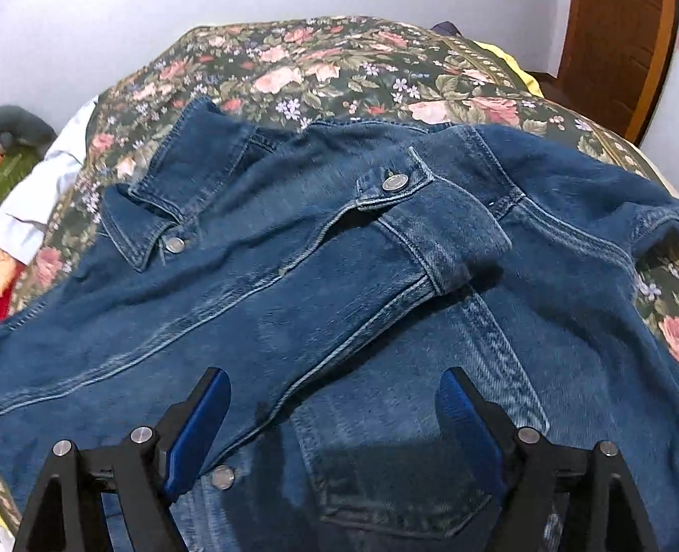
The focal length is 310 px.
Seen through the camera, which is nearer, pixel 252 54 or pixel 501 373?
pixel 501 373

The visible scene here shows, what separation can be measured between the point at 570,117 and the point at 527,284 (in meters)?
0.234

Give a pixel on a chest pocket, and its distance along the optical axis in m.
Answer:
(400, 480), 0.113 m

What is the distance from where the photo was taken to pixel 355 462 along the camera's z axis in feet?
0.413

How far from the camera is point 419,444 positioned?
0.120 m

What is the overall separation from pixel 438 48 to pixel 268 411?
531 mm

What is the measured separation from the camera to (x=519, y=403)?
0.353 ft

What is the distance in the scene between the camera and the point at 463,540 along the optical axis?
7.8 centimetres

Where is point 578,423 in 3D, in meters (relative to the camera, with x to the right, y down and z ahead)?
(0.098, 0.059, 0.088)

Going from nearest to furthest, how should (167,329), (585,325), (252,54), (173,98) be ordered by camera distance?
(585,325)
(167,329)
(173,98)
(252,54)

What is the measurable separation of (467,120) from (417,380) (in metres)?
0.236

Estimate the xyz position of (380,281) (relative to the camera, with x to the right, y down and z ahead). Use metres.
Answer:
(0.020, 0.003, 0.149)

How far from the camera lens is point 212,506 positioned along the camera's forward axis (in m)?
0.143

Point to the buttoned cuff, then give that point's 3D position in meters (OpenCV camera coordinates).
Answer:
[395, 184], at (0.033, -0.054, 0.175)

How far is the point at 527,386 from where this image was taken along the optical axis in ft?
0.362

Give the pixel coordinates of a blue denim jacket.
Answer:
(334, 278)

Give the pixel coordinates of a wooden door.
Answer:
(617, 40)

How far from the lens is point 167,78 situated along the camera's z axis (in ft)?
1.444

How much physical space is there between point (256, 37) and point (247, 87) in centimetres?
34.9

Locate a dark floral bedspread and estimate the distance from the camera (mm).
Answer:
(334, 65), 281 mm

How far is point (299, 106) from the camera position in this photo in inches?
10.85

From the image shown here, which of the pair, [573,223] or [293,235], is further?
[293,235]
